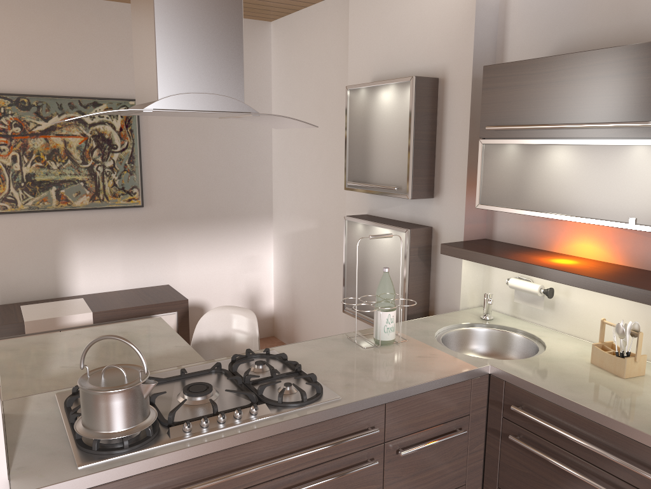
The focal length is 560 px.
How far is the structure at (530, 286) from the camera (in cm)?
256.0
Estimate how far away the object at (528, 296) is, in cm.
256.5
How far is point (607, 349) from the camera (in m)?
2.037
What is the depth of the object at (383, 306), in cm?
232.4
